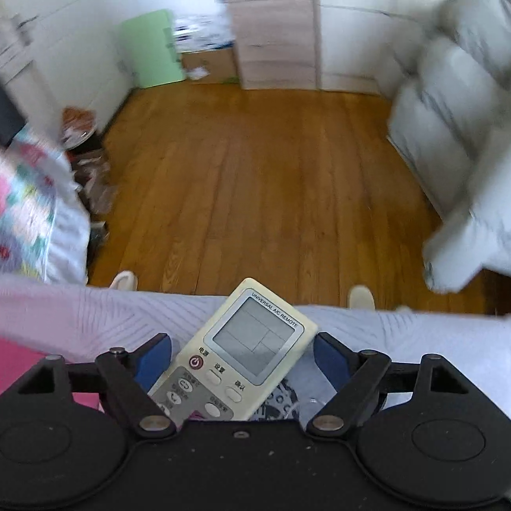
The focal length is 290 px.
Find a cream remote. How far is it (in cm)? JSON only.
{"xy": [248, 346], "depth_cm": 13.1}
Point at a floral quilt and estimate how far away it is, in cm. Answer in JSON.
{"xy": [7, 200], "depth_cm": 71.2}
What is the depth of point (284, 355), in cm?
12.8
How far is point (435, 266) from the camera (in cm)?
46.4
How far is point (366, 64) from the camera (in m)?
1.217
